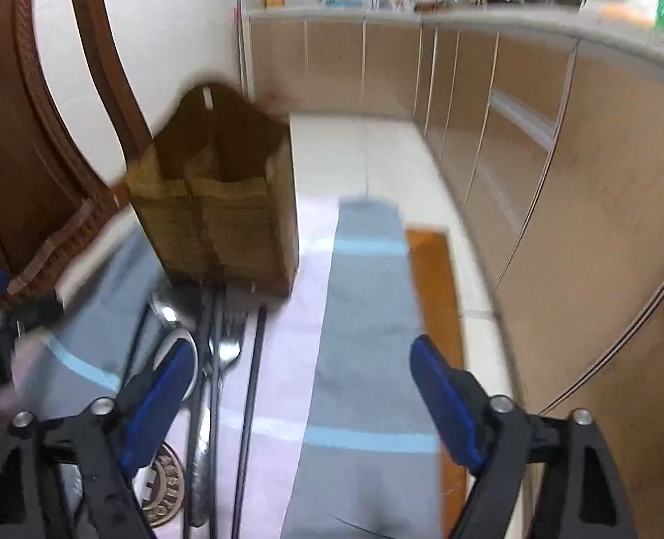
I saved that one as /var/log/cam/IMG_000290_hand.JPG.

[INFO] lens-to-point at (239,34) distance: 1525 millimeters
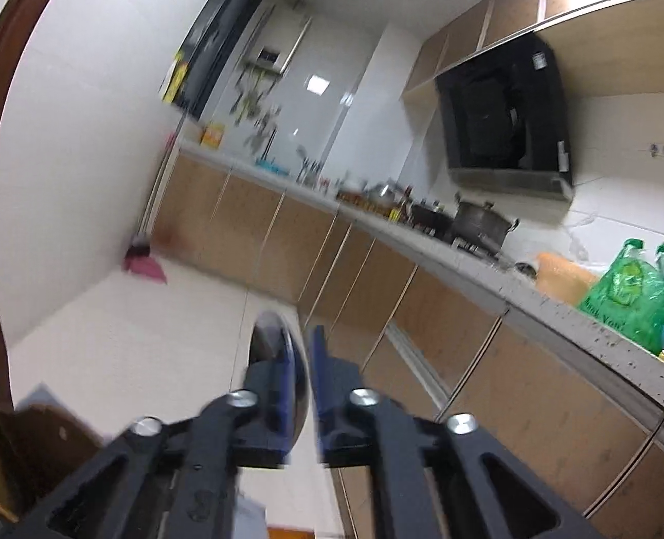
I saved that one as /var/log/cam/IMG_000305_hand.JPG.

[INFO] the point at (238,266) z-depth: 2089 millimeters
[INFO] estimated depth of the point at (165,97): 1243 millimeters
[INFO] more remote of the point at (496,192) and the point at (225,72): the point at (225,72)
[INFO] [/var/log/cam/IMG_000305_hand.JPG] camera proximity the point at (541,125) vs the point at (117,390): the point at (117,390)
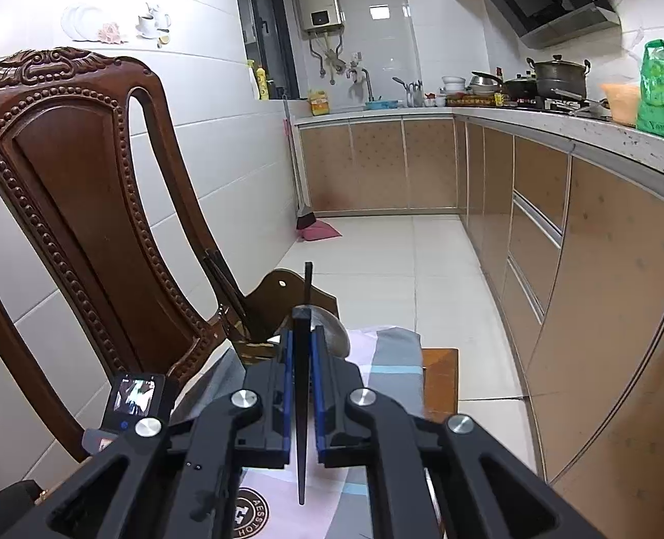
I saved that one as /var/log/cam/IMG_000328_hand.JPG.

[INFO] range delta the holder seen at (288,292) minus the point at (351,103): -1939 millimeters
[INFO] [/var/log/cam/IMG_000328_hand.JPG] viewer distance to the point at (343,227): 2275 millimeters
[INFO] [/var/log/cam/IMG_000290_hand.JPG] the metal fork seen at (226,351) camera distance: 248 millimeters
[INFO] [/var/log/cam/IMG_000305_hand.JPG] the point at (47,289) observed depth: 803 millimeters
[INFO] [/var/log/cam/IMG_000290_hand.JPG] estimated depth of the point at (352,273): 317 millimeters
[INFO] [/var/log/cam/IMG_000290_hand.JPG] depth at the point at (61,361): 217 millimeters
